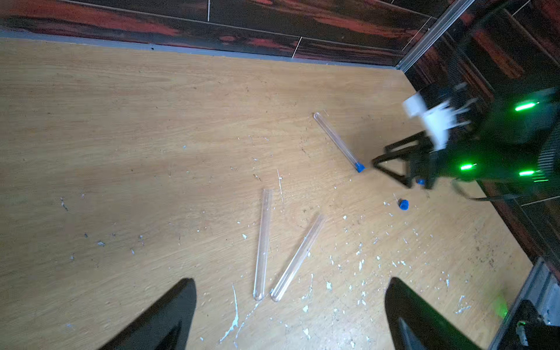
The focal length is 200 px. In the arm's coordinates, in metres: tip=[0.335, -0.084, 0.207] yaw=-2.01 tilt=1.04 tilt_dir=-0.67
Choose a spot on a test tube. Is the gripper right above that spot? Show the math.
Test tube: pixel (288, 275)
Where the gripper would land: (230, 295)
Offset right in the image ≈ 0.081 m
Offset up in the image ≈ 0.026 m
Image right, in the arm's axes = (cos(yaw), sin(yaw)) = (cos(-2.01), sin(-2.01)) = (-0.425, -0.905)
Image up, in the arm's axes = (-sin(yaw), cos(yaw)) = (0.905, -0.425)
Move = offset right × image right + offset up × image up = 0.081 × (-0.425, -0.905) + 0.026 × (0.905, -0.425) = (-0.011, -0.084) m
Goal = tip + move = (0.335, -0.084) + (-0.011, -0.084) = (0.324, -0.168) m
Length of the move = √((-0.011)² + (-0.084)²) = 0.085 m
Lined up (within 0.02 m)? 0.085 ≥ 0.02, so no
